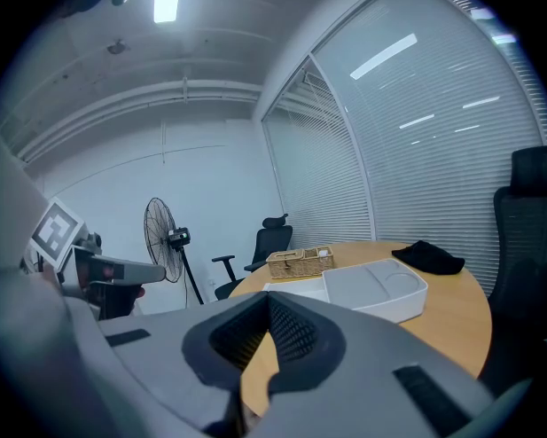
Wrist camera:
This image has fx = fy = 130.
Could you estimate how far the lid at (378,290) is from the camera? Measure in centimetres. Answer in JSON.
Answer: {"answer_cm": 25.6}
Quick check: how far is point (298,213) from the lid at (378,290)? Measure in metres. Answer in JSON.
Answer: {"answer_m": 1.226}
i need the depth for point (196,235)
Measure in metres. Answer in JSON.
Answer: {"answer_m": 1.417}
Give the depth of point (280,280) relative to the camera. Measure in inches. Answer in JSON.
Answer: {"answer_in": 22.9}
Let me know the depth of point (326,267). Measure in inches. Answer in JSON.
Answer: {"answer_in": 21.1}
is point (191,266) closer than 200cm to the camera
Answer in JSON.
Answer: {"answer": true}
